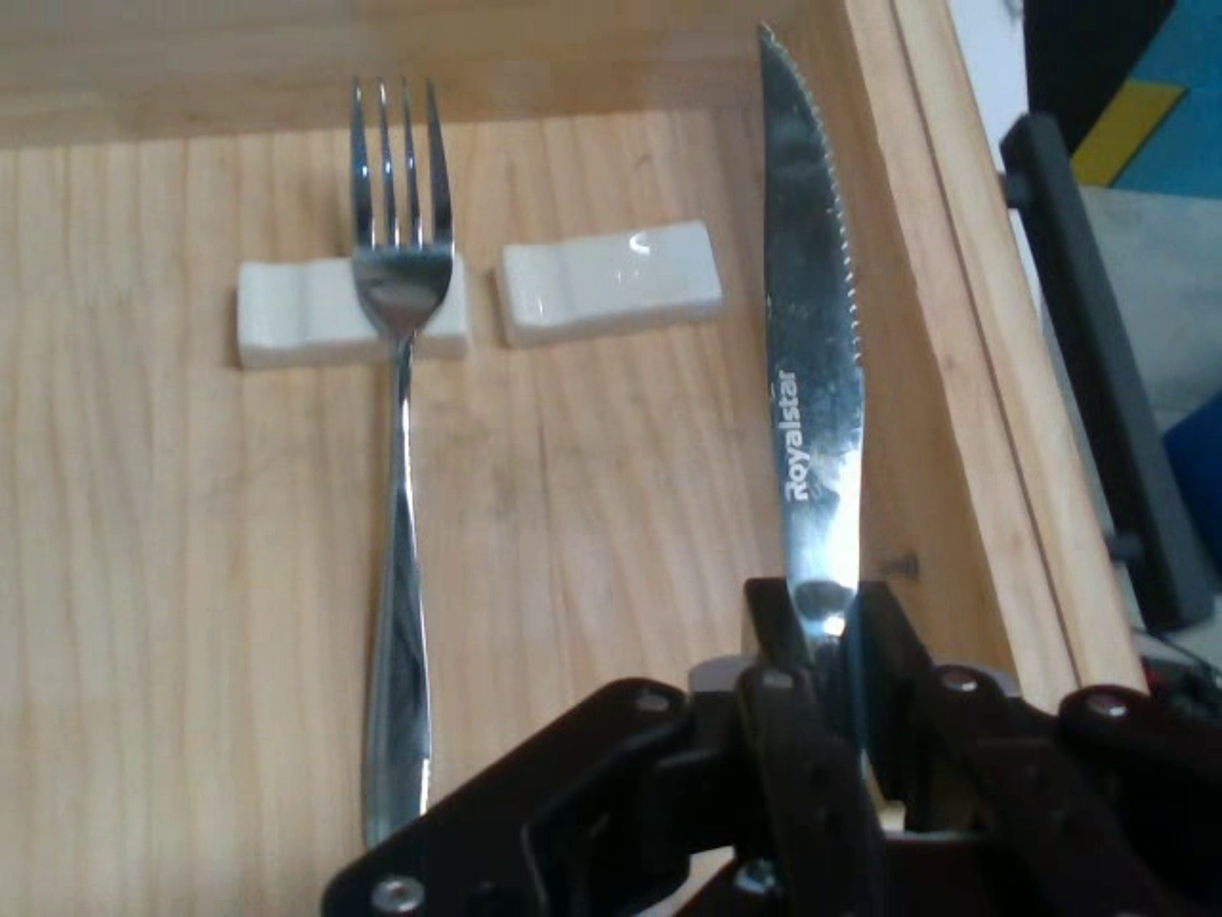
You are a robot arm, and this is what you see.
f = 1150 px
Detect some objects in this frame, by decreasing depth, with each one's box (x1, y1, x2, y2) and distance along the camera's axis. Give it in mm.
silver fork: [351, 80, 454, 846]; 374 mm
wooden drawer: [0, 0, 1140, 915]; 362 mm

